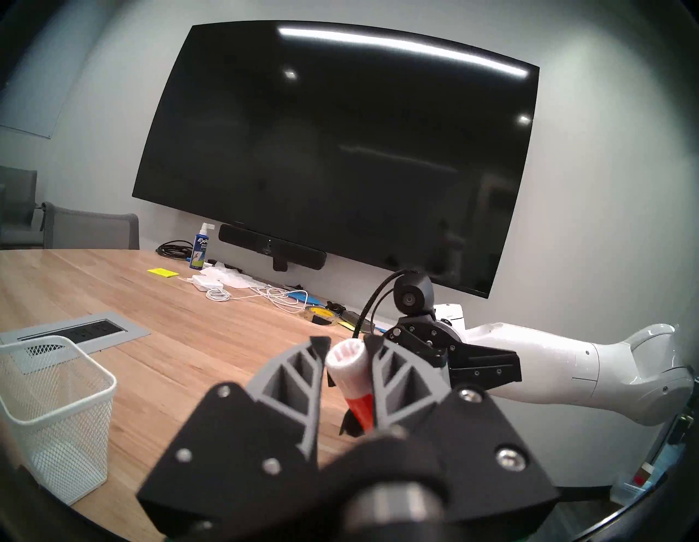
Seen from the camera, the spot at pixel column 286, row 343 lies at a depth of 60 cm.
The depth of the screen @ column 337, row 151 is 101 cm.
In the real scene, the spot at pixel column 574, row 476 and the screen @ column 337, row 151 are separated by 199 cm, point to point.
